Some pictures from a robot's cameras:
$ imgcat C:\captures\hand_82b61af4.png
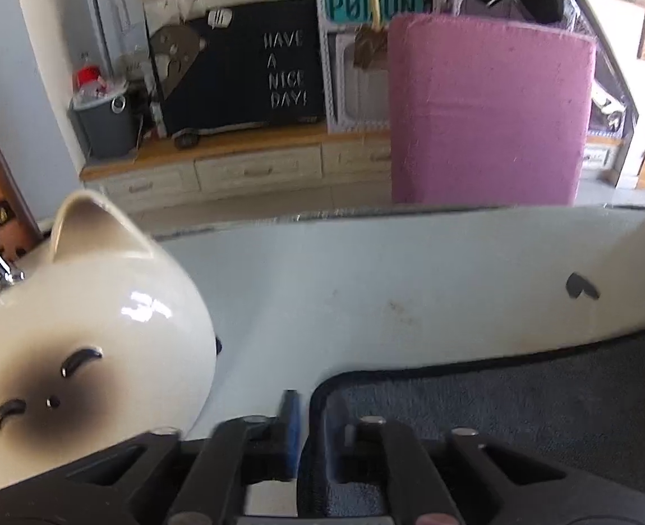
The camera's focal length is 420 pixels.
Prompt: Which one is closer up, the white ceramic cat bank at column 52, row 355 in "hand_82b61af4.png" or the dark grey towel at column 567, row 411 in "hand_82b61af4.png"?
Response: The white ceramic cat bank.

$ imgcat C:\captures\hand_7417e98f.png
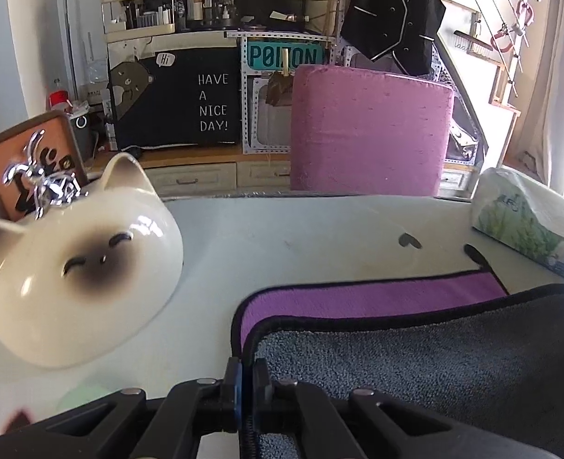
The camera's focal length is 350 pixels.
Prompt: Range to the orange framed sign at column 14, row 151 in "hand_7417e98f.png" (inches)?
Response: About 7.0 inches.

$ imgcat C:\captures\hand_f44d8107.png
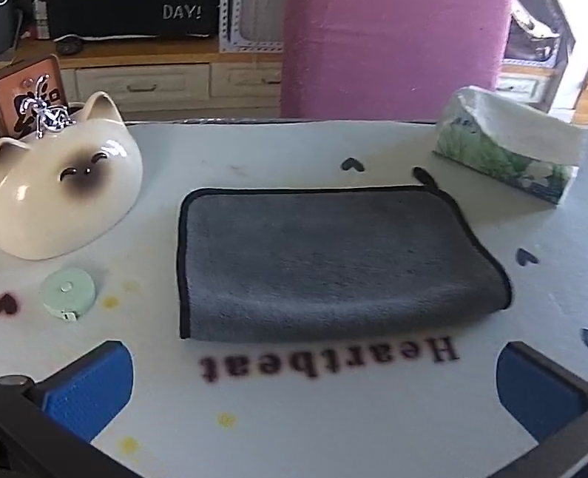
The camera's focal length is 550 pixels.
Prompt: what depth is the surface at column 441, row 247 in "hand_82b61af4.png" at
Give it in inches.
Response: About 11.3 inches.

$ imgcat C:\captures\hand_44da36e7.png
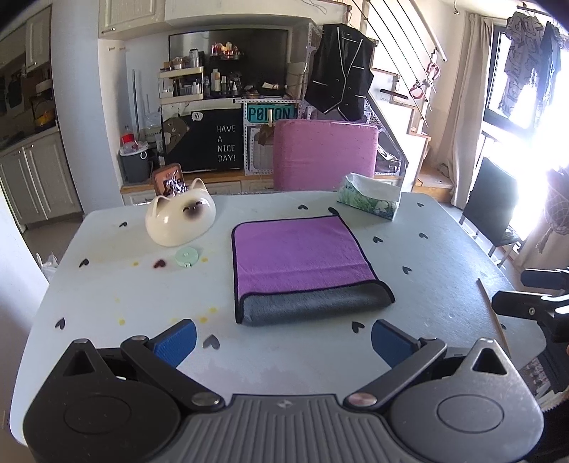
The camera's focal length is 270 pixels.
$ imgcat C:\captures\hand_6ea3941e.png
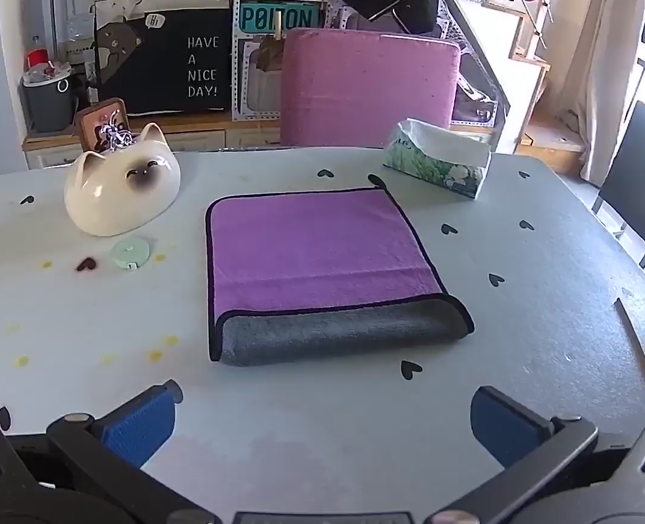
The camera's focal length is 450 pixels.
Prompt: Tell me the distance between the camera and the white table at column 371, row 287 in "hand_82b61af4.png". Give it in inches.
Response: About 10.3 inches.

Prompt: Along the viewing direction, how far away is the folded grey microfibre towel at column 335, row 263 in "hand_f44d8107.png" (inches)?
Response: About 20.2 inches.

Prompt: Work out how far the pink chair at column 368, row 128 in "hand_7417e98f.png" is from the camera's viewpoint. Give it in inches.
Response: About 54.0 inches.

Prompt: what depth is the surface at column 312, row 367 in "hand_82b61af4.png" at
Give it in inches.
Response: About 8.7 inches.

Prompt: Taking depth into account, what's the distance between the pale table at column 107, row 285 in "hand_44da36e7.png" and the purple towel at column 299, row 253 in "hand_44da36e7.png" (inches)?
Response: About 16.9 inches.

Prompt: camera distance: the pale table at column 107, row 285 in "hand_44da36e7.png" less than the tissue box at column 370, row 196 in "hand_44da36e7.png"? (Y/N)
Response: Y.

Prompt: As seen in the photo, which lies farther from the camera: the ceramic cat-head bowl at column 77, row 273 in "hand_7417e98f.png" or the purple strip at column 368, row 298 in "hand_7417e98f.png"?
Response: The purple strip.

